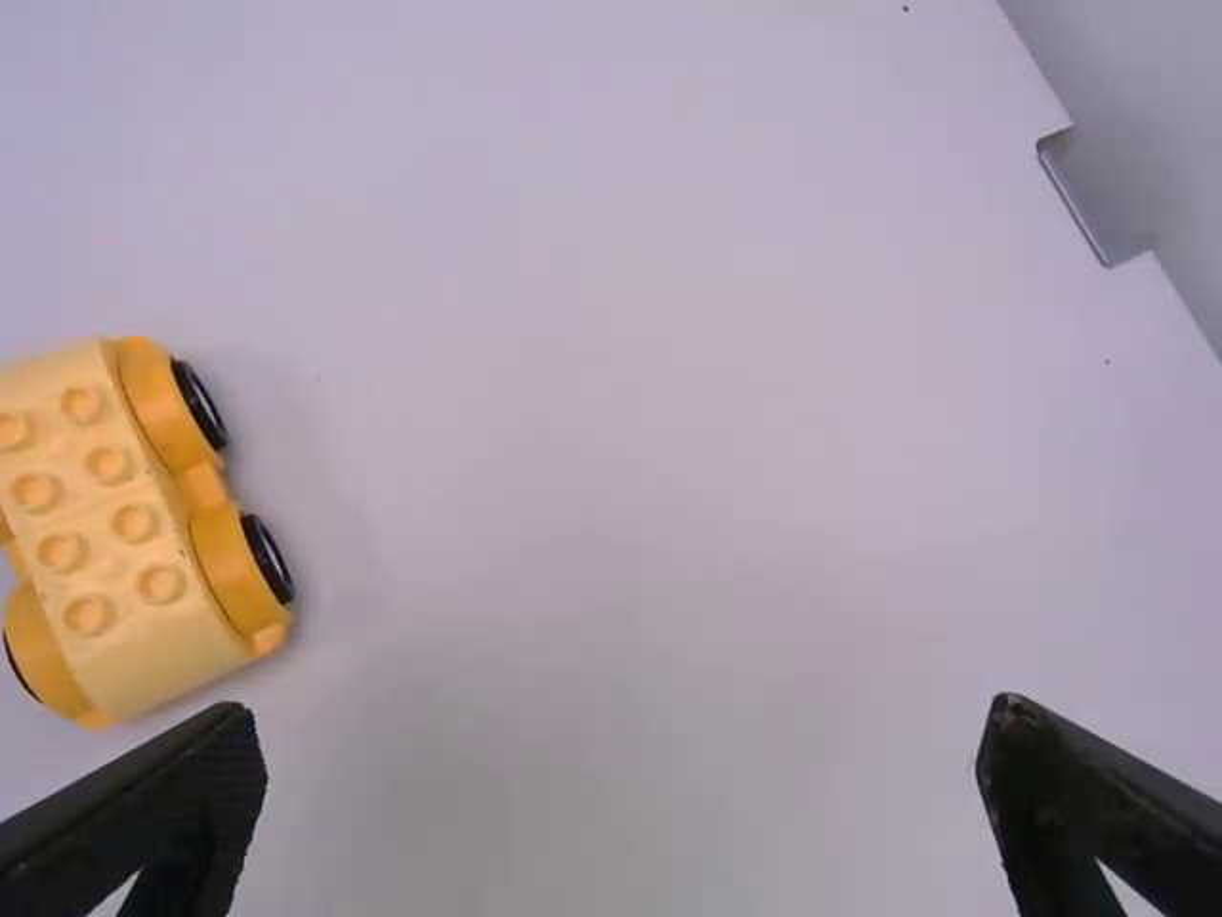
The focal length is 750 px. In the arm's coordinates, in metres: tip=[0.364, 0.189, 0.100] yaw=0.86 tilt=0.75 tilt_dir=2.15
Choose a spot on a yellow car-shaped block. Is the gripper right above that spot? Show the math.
Yellow car-shaped block: at (155, 587)
Spot straight below the gripper: (509, 701)
Gap right in the picture: about -0.088 m
Gap up in the picture: about 0.029 m
Picture right, in the arm's axes = (cos(yaw), sin(yaw)) = (cos(0.86), sin(0.86)) = (0.652, 0.758)
Picture up, in the arm's axes = (-sin(yaw), cos(yaw)) = (-0.758, 0.652)
Move = gap right * picture right + gap up * picture up = -0.088 * (0.652, 0.758) + 0.029 * (-0.758, 0.652) = (-0.079, -0.048) m
Target = tip + move = (0.364, 0.189) + (-0.079, -0.048) = (0.285, 0.141) m
Distance to move = sqrt((-0.079)^2 + (-0.048)^2) = 0.092 m
Lined up (within 0.02 m)? 0.092 >= 0.02, so no
